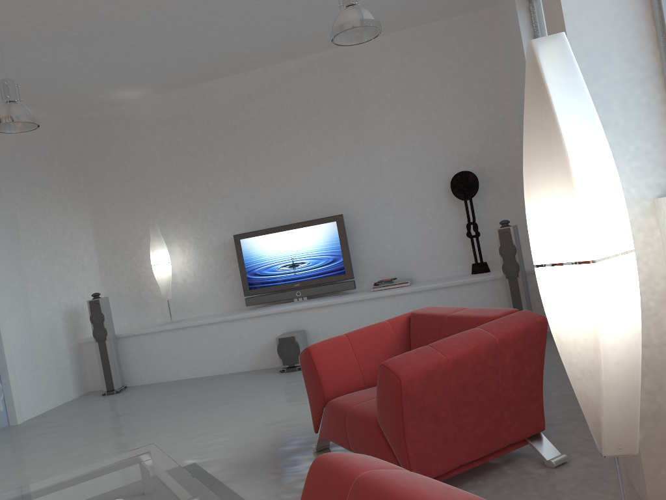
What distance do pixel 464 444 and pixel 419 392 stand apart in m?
0.37

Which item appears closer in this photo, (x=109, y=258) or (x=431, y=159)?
(x=431, y=159)

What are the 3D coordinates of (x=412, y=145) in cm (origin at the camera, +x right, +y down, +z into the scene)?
(91, -120, 661)

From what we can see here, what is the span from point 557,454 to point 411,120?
178 inches

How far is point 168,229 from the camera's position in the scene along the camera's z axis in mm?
7384

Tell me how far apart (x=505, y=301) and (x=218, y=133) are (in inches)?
155

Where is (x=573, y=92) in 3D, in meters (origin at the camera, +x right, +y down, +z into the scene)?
(0.76, -0.50, 1.83)

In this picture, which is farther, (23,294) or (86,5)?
(23,294)

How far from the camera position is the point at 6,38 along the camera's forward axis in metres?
4.98

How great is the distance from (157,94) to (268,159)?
66.3 inches

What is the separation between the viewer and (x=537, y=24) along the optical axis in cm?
476

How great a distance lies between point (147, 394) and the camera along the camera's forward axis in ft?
20.6

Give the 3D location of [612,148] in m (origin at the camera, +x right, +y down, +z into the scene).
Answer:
(1.06, -0.39, 2.19)

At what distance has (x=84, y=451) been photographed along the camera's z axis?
14.8ft

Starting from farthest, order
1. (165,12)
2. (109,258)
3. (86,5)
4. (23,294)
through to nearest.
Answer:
(109,258) → (23,294) → (165,12) → (86,5)

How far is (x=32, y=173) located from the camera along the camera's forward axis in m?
6.76

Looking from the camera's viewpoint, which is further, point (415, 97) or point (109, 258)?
point (109, 258)

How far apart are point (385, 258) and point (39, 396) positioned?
412 centimetres

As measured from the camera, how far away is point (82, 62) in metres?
5.83

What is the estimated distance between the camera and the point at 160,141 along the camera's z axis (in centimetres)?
735

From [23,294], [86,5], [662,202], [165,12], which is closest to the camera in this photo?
[662,202]

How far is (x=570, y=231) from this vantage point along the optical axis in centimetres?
180

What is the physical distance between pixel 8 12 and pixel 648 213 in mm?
4770
